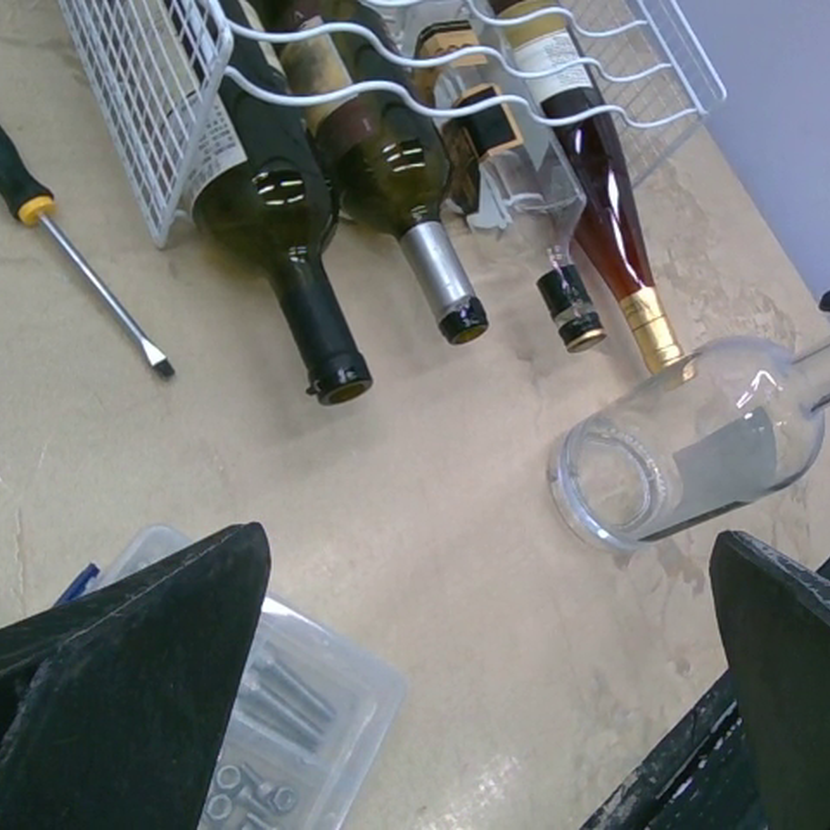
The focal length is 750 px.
> If you guide a person sharing the camera's view toward the rack at (151, 44) by clock directions, with 12 straight ahead, is it closer to 9 o'clock or 3 o'clock?
9 o'clock
> Cropping away the half of the image with the dark bottle at (258, 189), which half would be kept, left or right?
right
> Which way should the dark bottle at (258, 189) be pushed to move it toward the middle of the photo, right or left?
right
